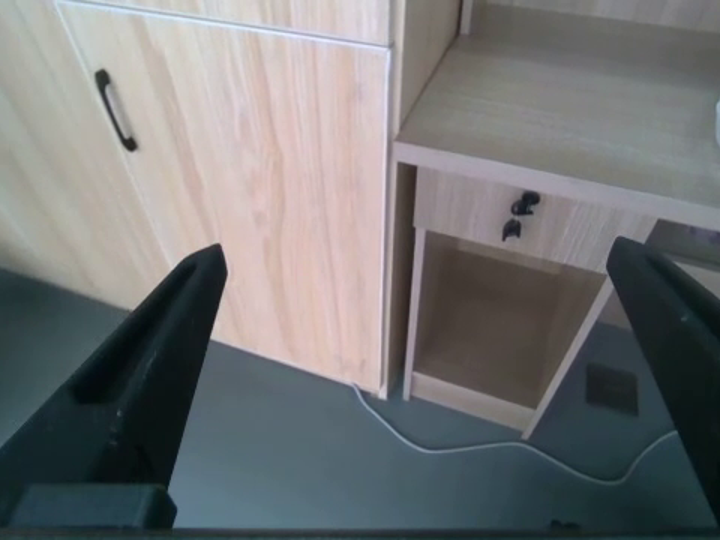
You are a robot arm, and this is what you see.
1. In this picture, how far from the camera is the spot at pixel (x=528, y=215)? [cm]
Approximately 55.9 centimetres
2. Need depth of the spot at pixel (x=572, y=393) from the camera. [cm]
Approximately 102.4 centimetres
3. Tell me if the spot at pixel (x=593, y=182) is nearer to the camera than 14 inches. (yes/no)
No
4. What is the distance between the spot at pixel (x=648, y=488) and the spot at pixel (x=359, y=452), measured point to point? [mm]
Approximately 552 millimetres
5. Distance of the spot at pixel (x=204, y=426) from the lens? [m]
Approximately 1.002 metres
